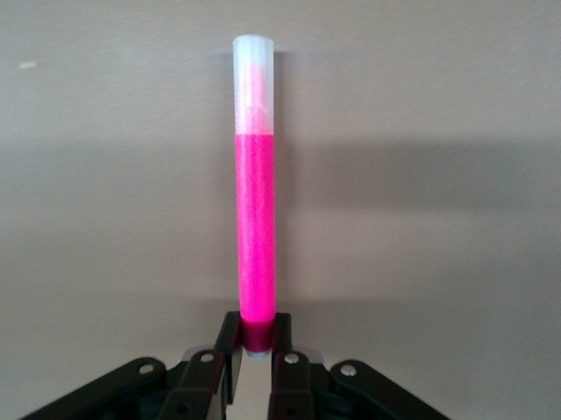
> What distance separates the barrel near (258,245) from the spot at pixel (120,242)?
The vector from the barrel near (258,245) to the spot at pixel (120,242) has a length of 80 mm.
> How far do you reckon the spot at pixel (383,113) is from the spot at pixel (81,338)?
Between the spot at pixel (383,113) and the spot at pixel (81,338), the distance is 195 mm.
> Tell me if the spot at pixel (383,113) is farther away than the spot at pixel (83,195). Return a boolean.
False
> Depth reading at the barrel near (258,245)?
The distance between the camera and the barrel near (258,245) comes out to 134 mm.
